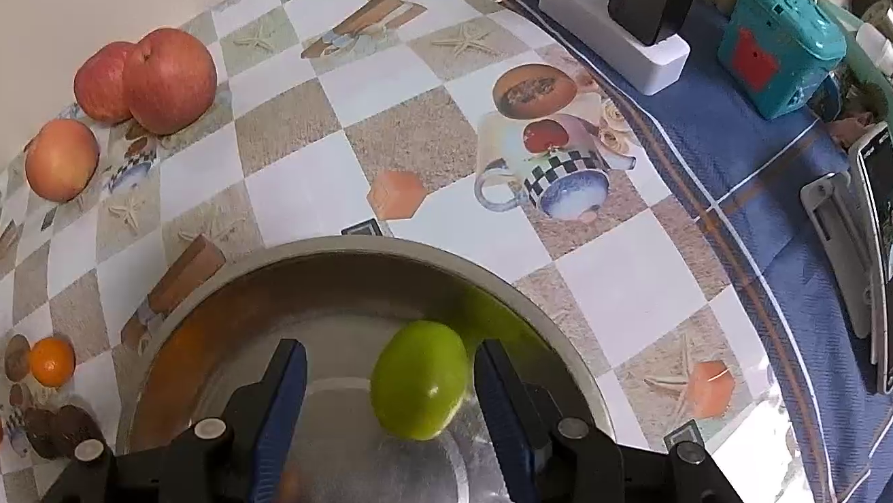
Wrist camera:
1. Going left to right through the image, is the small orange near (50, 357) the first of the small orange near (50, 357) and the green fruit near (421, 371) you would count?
Yes
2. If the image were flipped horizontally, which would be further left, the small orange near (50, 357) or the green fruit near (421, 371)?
The green fruit
